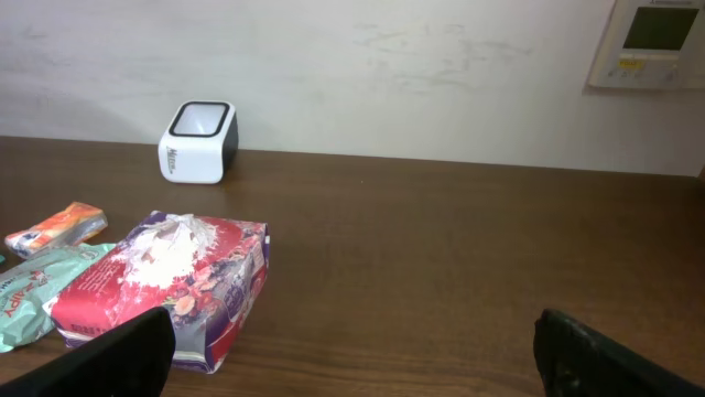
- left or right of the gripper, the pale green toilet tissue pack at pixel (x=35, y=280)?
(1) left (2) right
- 1
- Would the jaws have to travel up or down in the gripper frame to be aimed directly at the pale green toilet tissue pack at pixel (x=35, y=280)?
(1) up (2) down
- 2
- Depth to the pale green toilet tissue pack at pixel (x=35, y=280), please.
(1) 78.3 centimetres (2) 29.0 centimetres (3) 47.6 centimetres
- 2
